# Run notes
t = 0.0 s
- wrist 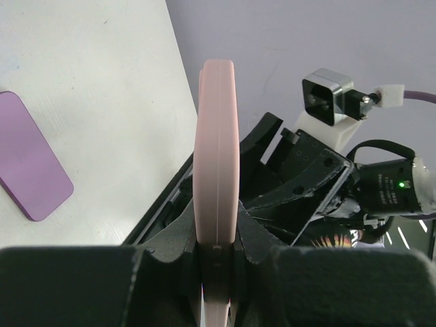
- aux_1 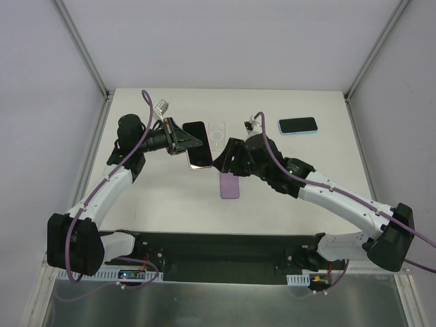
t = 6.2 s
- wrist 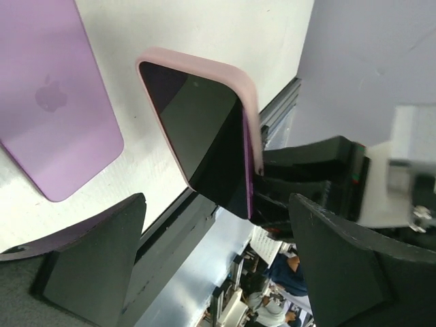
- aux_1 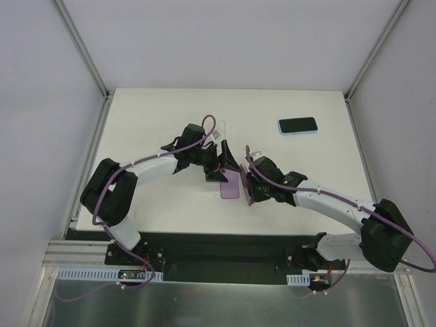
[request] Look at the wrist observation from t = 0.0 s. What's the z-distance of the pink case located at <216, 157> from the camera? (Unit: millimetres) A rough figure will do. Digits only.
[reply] 71
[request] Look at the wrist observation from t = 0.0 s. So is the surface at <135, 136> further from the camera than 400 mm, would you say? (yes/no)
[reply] yes
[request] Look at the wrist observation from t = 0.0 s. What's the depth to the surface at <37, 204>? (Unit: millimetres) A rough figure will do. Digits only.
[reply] 321
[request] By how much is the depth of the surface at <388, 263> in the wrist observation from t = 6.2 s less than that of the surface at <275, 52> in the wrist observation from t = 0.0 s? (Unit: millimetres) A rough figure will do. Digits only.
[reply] 666
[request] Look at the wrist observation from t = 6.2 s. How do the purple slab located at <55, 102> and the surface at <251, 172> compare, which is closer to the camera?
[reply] purple slab located at <55, 102>
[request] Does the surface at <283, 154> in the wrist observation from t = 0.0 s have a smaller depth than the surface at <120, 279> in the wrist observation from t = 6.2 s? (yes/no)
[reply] no
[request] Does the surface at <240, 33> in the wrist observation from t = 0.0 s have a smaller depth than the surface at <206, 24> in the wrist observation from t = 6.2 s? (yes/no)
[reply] no
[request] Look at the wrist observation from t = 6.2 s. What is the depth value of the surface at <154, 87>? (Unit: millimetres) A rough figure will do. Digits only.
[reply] 164
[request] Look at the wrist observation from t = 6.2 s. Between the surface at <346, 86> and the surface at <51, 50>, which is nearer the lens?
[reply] surface at <51, 50>
